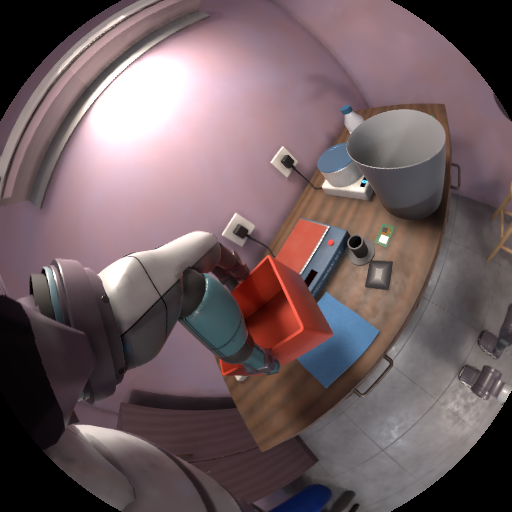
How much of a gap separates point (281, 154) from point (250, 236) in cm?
30.7

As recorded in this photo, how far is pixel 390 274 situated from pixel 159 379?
101.5 cm

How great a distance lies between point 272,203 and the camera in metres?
0.583

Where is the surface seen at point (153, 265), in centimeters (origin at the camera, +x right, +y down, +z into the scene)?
(-5.0, 0.5, 7.5)

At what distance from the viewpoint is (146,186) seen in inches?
15.31

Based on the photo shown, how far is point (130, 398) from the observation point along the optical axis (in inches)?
22.87

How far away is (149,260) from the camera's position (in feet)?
0.246

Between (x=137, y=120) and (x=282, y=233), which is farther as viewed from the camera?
(x=282, y=233)

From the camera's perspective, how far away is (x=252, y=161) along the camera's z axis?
0.498 m

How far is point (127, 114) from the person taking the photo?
0.275m

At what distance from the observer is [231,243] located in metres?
0.568

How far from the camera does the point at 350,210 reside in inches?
16.41

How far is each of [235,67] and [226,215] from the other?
0.542 m

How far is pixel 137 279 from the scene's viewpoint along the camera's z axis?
6.4 centimetres

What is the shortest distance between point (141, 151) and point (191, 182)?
7.11 inches

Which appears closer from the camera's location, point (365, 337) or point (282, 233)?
point (365, 337)

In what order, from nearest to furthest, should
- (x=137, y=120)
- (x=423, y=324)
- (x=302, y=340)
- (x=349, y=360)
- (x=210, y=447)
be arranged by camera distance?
(x=302, y=340), (x=349, y=360), (x=137, y=120), (x=210, y=447), (x=423, y=324)

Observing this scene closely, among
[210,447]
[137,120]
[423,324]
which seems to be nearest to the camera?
[137,120]

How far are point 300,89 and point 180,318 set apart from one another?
815mm

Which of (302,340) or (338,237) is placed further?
(338,237)

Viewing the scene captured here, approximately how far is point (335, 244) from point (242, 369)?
32.0 centimetres

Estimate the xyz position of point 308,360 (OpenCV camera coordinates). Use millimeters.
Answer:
(116, 231, 325)

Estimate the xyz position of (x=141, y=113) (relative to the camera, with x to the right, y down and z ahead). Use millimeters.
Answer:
(-321, -399, 294)
